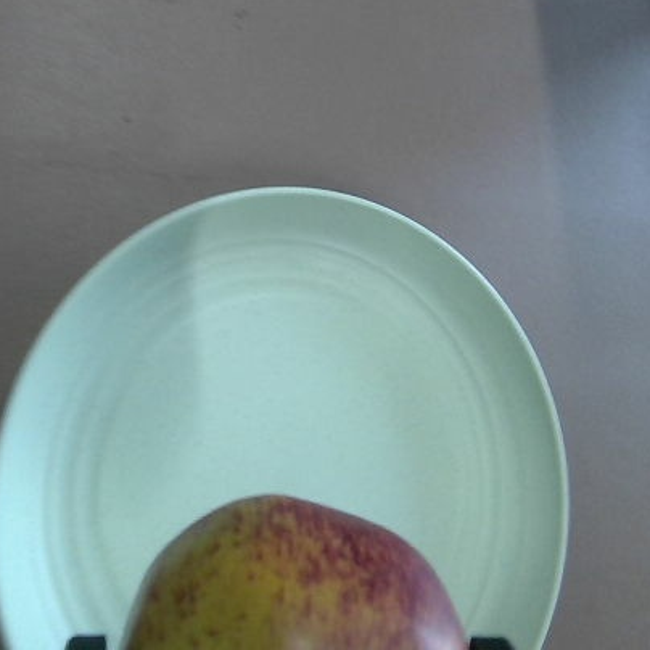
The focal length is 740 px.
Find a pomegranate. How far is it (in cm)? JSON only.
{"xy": [290, 578], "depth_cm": 14.2}
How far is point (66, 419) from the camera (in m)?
0.26
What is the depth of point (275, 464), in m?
0.29
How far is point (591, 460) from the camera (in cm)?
34.9
